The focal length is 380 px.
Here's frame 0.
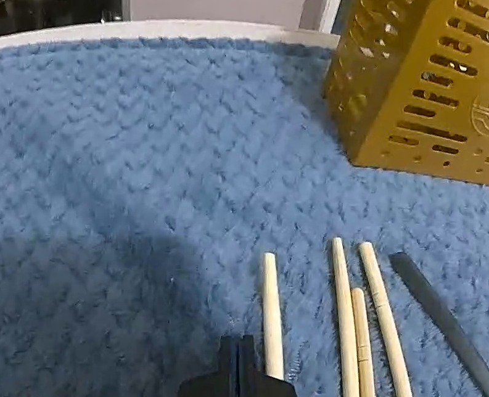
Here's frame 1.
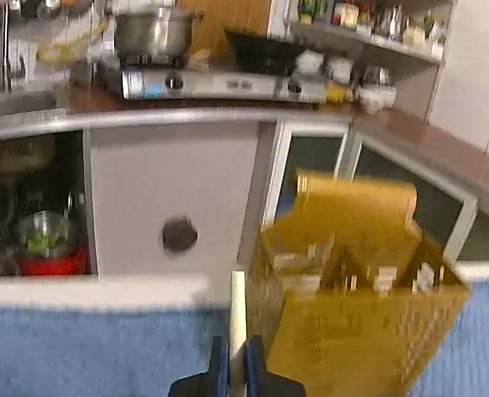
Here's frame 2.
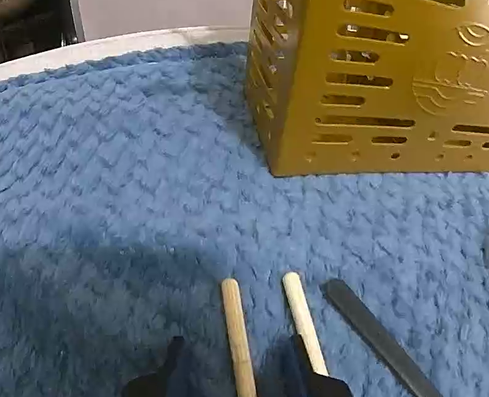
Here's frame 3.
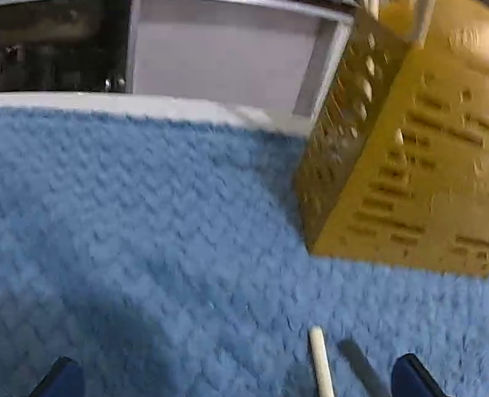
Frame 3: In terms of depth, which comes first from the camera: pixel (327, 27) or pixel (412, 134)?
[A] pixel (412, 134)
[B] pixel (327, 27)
[A]
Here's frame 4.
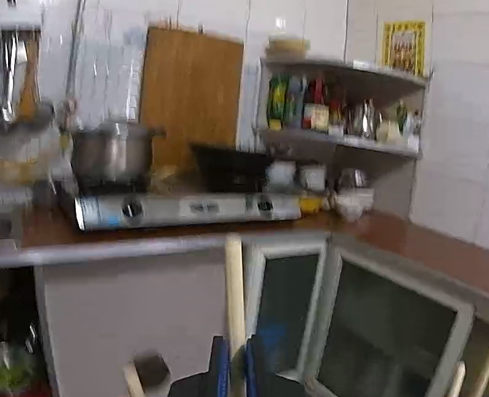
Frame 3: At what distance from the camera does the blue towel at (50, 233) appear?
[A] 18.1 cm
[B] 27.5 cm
[A]
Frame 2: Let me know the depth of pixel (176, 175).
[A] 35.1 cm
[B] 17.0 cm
[B]
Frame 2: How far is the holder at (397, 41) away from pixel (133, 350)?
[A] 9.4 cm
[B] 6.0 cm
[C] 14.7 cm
[C]
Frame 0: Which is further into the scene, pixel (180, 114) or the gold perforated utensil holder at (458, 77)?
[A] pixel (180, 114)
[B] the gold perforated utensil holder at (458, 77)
[A]
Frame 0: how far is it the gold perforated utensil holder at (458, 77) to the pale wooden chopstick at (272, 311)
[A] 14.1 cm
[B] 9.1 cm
[A]
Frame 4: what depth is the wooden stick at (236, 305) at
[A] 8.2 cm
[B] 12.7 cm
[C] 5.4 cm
[B]
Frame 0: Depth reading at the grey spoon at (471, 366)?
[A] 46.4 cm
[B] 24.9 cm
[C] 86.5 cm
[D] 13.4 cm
[D]
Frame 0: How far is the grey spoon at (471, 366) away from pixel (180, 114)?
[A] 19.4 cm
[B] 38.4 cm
[A]
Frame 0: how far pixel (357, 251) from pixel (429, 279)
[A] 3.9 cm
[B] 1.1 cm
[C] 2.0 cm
[A]
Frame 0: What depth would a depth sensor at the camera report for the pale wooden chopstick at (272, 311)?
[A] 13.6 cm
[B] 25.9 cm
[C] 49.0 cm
[A]
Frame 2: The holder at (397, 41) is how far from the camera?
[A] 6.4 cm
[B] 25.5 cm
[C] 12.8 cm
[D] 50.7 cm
[C]
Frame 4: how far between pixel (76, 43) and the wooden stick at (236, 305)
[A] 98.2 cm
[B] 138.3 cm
[B]
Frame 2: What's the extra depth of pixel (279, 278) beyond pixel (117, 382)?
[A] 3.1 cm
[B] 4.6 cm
[A]
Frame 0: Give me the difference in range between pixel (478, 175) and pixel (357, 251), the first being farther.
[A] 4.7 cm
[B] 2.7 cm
[A]
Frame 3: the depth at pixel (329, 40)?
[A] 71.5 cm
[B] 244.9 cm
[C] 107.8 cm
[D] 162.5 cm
[C]
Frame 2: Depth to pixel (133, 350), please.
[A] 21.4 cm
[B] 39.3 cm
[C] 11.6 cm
[C]
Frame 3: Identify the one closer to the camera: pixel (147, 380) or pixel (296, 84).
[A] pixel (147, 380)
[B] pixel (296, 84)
[A]
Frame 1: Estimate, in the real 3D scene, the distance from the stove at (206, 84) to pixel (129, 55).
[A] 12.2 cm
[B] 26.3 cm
[B]
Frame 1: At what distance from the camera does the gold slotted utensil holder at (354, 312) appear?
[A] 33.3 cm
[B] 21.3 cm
[B]
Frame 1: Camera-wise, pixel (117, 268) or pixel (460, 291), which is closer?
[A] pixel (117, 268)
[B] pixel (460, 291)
[B]
